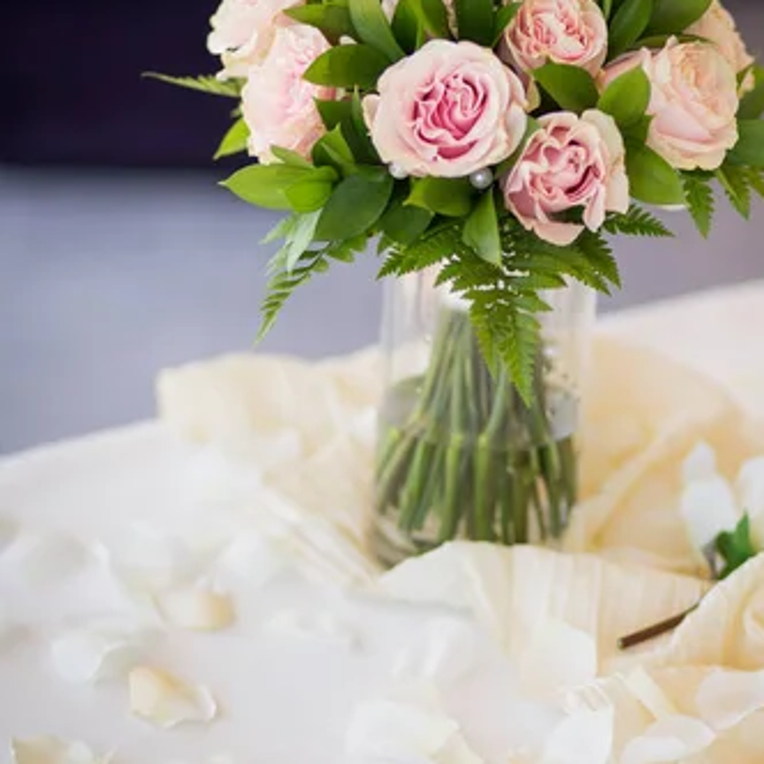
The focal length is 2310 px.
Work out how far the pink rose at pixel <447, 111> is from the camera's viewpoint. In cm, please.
That's 92.4 cm.

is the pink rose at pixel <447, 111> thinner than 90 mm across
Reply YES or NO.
YES

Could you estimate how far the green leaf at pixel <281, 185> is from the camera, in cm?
I'd estimate 96.0 cm.

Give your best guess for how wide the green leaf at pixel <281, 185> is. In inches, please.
0.8 in or so.

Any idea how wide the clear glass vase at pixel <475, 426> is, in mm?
That'd be about 91 mm.

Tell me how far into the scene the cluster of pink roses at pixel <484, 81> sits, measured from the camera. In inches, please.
Estimated at 36.4 in.

